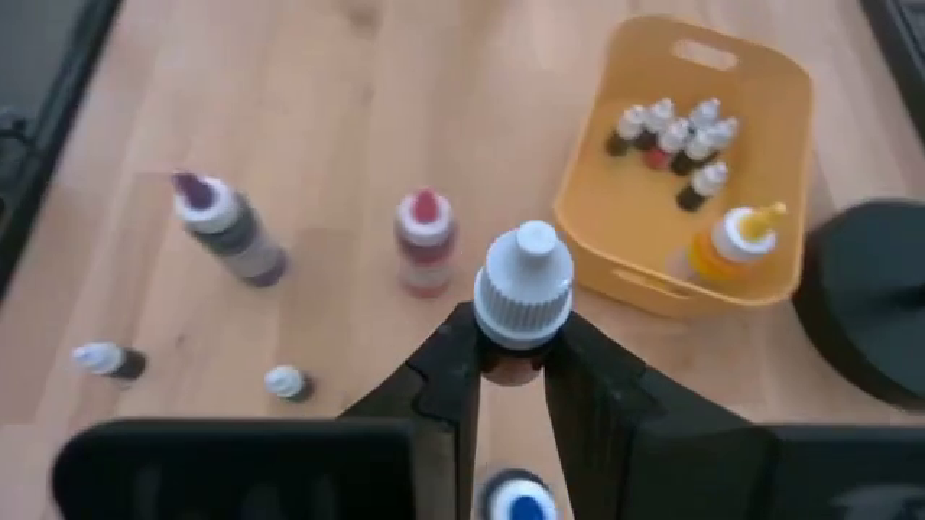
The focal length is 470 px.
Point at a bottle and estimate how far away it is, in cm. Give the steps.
Position in the image: (220, 217)
Endpoints: (207, 247), (247, 204)
Size in the image = sqrt((247 - 207)^2 + (247 - 204)^2) = 59 px
Physical size ≈ 3.2 cm
Distance from the camera = focal length * physical size / size in the image = 470 * 3.2 / 59 = 25.5 cm
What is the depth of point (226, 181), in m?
0.356
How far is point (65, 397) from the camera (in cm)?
29.1
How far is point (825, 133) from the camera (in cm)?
40.3
